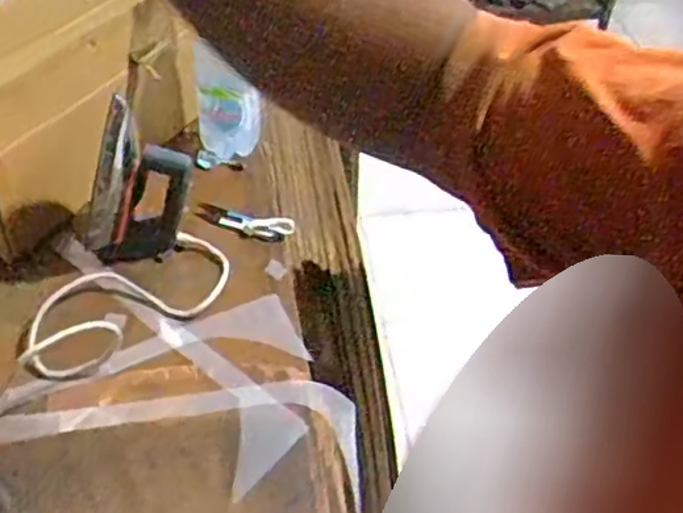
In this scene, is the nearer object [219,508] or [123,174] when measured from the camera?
[219,508]

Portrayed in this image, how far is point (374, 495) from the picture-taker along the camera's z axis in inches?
42.67

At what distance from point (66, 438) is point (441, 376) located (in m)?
0.987

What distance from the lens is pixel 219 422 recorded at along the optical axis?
0.810m

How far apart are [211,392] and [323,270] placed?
0.788ft

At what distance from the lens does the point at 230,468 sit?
2.551ft

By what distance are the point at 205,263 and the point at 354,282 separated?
0.195 m

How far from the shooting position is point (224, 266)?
3.149 ft

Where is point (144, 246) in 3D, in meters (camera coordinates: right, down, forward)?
(-0.249, -0.012, 0.965)

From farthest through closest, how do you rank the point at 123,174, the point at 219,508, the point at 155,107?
the point at 155,107 → the point at 123,174 → the point at 219,508

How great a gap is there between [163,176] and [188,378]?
249 mm

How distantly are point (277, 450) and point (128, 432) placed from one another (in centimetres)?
15.8

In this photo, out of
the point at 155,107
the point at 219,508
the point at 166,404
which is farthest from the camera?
the point at 155,107

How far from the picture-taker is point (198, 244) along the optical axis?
977 mm

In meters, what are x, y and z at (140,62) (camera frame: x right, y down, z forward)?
(-0.264, -0.254, 1.002)

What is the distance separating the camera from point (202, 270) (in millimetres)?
955

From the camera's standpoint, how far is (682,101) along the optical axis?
0.298 meters

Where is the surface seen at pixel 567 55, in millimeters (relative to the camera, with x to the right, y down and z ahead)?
(98, -87, 332)

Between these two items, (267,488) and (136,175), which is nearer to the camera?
(267,488)

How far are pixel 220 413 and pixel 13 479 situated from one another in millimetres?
211

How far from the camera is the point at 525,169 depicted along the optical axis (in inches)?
13.31

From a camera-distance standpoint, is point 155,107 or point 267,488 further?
point 155,107

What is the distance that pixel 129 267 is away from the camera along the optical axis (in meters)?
0.957
